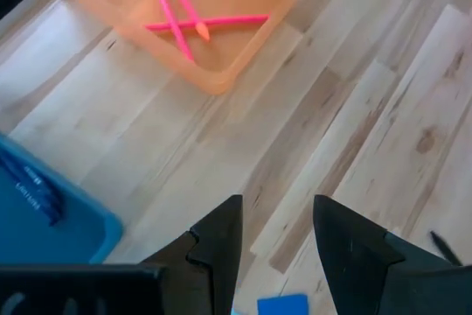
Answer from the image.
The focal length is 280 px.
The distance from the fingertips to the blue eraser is twenty-one centimetres.
